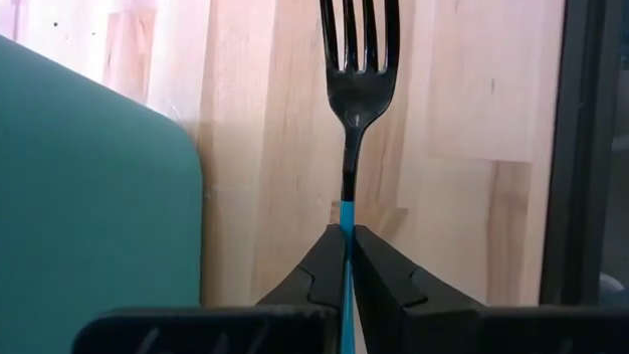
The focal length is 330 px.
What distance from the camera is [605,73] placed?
13.8cm

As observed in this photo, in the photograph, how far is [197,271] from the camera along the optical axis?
0.189 metres

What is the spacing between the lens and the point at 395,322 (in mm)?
62

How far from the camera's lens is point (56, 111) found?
114 mm

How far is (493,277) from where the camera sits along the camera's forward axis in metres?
0.146

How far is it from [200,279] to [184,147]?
0.079m

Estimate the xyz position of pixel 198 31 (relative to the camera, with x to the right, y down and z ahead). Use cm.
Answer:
(-7.3, -9.1, 20.6)

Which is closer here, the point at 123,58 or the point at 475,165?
the point at 475,165

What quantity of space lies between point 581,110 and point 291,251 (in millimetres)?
152

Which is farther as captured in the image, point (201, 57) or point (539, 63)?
point (201, 57)

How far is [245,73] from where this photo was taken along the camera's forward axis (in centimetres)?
19.3

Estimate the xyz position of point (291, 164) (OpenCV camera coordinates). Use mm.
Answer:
(-12, -7, 181)

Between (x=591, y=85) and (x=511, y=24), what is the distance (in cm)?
4.4

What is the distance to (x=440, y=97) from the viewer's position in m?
0.159

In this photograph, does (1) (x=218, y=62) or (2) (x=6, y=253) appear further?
(1) (x=218, y=62)

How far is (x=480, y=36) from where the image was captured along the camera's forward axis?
0.155m

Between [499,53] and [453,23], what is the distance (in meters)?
0.027
